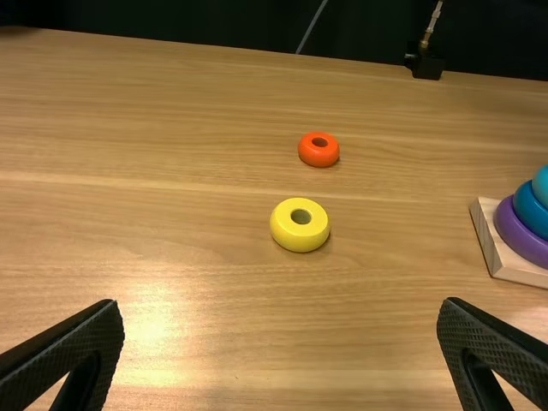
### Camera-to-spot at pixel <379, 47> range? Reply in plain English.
It's roughly 646 millimetres from the lens.

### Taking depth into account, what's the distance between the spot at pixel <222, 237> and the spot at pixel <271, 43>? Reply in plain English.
Close to 506 millimetres.

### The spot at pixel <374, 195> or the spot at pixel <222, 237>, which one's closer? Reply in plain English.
That would be the spot at pixel <222, 237>.

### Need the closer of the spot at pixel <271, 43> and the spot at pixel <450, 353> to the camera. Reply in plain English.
Closer: the spot at pixel <450, 353>

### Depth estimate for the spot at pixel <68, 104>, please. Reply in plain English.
380 millimetres, roughly.

